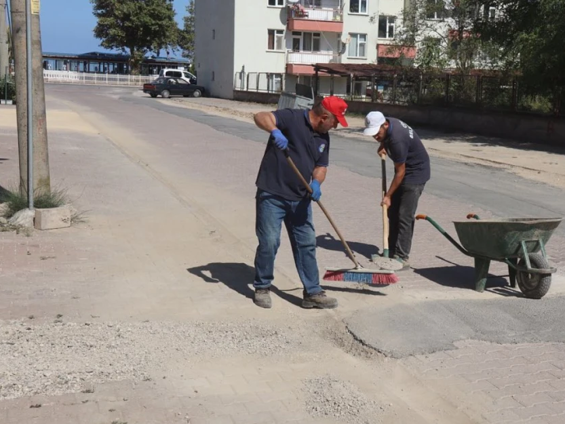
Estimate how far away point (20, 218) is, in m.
8.602
